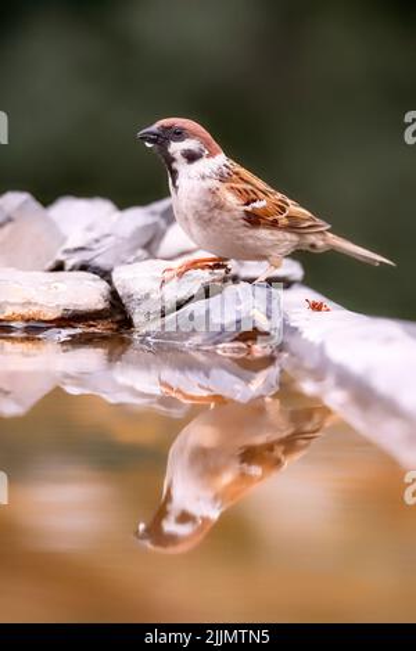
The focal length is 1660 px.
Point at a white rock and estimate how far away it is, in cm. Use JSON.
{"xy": [157, 295], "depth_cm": 80.8}
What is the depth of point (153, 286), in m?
0.814
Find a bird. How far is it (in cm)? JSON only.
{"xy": [235, 204], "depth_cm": 77.6}
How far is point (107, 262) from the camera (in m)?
0.875
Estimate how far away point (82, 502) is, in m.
0.534
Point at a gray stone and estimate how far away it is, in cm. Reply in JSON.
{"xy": [226, 317], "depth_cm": 76.9}
